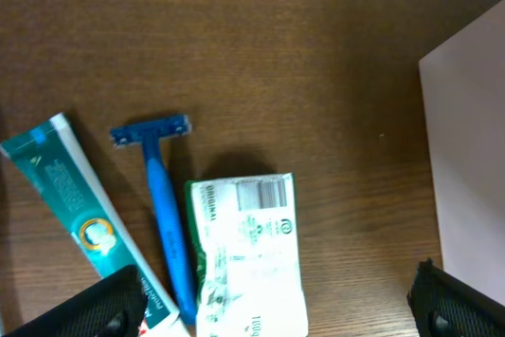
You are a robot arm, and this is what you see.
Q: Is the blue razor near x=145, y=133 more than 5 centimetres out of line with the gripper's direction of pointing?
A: Yes
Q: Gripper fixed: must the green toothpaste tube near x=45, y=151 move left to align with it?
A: No
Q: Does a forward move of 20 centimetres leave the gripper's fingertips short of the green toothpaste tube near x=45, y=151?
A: No
